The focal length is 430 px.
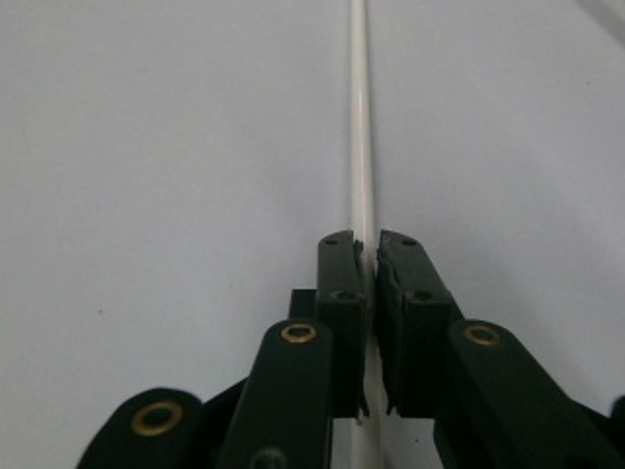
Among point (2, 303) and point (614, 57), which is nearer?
point (2, 303)

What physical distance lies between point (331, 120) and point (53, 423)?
105 mm

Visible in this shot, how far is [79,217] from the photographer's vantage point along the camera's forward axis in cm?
11.5

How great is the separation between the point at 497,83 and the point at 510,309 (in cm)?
7.4

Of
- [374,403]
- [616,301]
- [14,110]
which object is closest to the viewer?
[374,403]

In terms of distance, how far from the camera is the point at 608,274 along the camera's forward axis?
4.36 inches

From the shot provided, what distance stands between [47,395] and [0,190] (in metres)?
0.06

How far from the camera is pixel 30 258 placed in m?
0.11

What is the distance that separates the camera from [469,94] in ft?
0.43

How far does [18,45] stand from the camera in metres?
0.14

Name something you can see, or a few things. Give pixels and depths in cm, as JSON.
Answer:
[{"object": "white stick", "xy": [360, 118], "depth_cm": 12.8}]

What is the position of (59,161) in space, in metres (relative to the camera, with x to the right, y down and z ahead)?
(-0.072, -0.021, 0.122)

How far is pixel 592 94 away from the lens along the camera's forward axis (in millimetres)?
133

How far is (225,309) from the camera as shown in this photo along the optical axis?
0.11 m

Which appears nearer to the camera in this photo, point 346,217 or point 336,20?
point 346,217

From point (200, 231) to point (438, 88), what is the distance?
0.09m

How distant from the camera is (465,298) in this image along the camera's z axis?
108mm

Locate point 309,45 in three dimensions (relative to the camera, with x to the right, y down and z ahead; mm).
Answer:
(-1, -62, 139)
